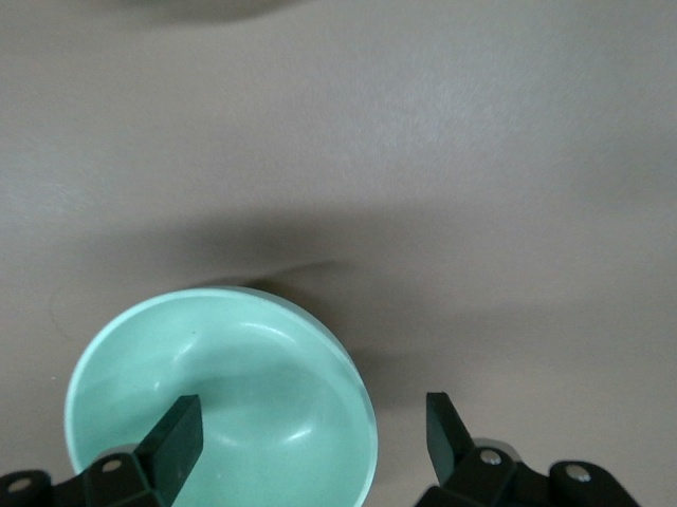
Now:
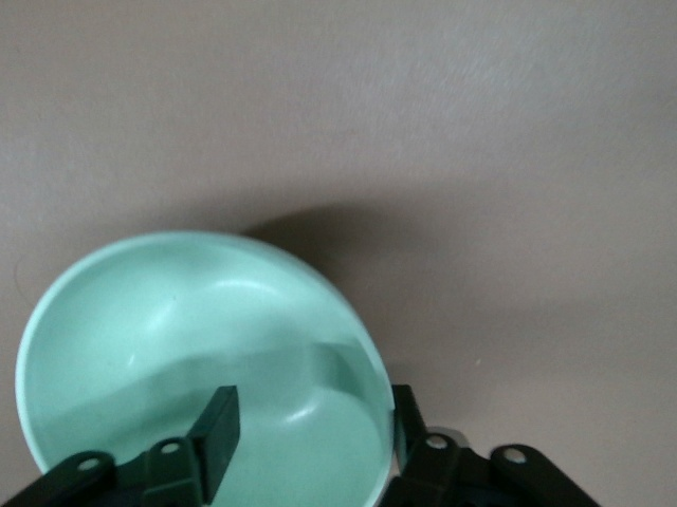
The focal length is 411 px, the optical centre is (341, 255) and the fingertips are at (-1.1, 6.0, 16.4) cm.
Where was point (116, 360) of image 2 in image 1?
[143, 385]
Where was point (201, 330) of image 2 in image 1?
[215, 361]
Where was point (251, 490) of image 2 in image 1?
[249, 500]
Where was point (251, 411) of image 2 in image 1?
[252, 431]
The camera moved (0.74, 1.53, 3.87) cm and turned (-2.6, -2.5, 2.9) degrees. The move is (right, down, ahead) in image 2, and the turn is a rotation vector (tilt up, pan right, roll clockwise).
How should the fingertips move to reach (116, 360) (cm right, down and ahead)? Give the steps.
Match in image 1: (143, 385)
Lens distortion: small
With the camera's turn undone = (143, 385) rotated by (2.6, 2.5, -2.9) degrees = (173, 372)
Parallax in x = 173 - 116 = 57 px
Pixels from centre = 173 - 341 = -168 px
Depth = (focal length * move right - pixels from centre * move ahead) / parallax = (411 * 0.74 - (-168) * 3.87) / 57 = (304.14 - (-650.16)) / 57 = 954.3 / 57 = 16.7 cm
Right of the camera = (x - centre x) * depth / focal length = (116 - 341) * 16.7 / 411 = -9.1 cm
Down from the camera = (y - centre y) * depth / focal length = (360 - 255) * 16.7 / 411 = 4.3 cm
Offset = (right, down, depth) - fingertips = (-9.1, 4.3, 16.7) - (-1.1, 6.0, 16.4) = (-8.0, -1.7, 0.3) cm
Between the fingers? no
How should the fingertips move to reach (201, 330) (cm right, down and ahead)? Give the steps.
Match in image 1: (215, 361)
Lens distortion: small
With the camera's turn undone = (215, 361) rotated by (2.6, 2.5, -2.9) degrees = (241, 346)
Parallax in x = 241 - 201 = 40 px
Pixels from centre = 241 - 341 = -100 px
Depth = (focal length * move right - pixels from centre * move ahead) / parallax = (411 * 0.74 - (-100) * 3.87) / 40 = (304.14 - (-387)) / 40 = 691.14 / 40 = 17.3 cm
Right of the camera = (x - centre x) * depth / focal length = (201 - 341) * 17.3 / 411 = -5.9 cm
Down from the camera = (y - centre y) * depth / focal length = (330 - 255) * 17.3 / 411 = 3.2 cm
Offset = (right, down, depth) - fingertips = (-5.9, 3.2, 17.3) - (-1.1, 6.0, 16.4) = (-4.8, -2.8, 0.9) cm
Between the fingers? no
